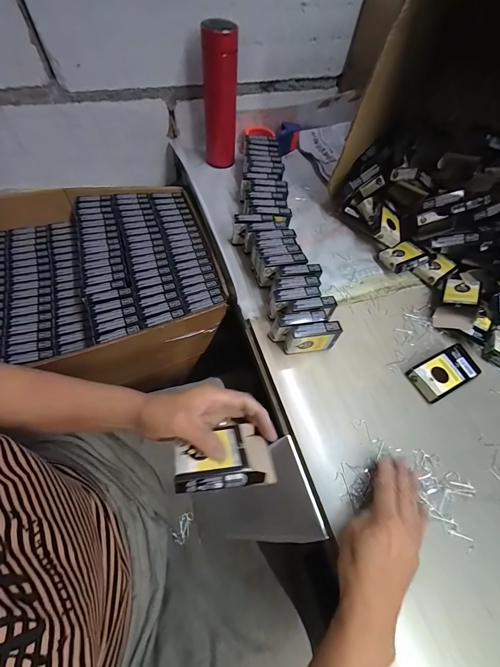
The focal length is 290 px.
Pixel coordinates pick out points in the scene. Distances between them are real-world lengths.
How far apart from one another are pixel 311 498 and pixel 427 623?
16.2 cm

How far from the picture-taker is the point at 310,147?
746mm

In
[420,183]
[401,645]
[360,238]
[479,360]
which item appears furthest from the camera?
[360,238]

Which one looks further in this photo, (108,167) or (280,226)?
(108,167)

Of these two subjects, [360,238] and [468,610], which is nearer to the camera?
[468,610]

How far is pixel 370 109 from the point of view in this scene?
489 mm

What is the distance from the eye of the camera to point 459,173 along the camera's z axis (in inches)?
20.31

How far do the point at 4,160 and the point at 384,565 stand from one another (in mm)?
917

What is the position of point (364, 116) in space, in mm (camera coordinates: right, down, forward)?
(192, -364, 490)

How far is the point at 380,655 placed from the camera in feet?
0.794

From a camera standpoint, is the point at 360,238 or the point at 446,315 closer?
the point at 446,315

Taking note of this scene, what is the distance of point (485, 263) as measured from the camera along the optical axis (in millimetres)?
528

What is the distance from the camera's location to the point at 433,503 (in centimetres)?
35.4

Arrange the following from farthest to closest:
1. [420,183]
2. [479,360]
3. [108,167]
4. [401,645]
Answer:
[108,167] > [420,183] > [479,360] > [401,645]

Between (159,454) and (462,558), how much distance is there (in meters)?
0.415

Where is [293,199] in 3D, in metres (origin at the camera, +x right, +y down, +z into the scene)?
(0.096, -0.295, 0.642)

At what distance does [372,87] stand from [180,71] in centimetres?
46.4

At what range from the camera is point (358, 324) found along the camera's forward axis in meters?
0.485

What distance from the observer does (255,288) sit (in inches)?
19.74

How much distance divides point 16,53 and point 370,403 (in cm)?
78.1

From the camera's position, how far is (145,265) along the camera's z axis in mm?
526

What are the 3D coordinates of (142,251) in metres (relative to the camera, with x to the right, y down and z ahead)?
(-0.201, -0.152, 0.545)

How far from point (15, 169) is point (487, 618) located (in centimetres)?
105.0
